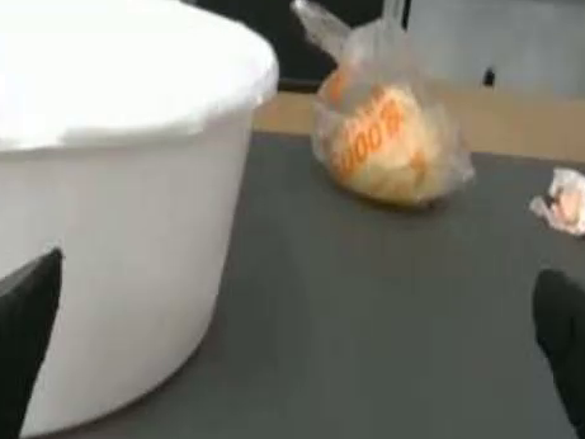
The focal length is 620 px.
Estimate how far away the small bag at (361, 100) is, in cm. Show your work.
Real size ≈ 7.6 cm
Edge pixels: (316, 125), (421, 69)
Size in pixels = √((421 - 316)² + (125 - 69)²) = 119 px
Depth = focal length · real size / size in pixels = 620 · 7.6 / 119 = 39.6 cm
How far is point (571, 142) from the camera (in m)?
0.616
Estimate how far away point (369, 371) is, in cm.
27.2
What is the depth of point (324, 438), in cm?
23.6
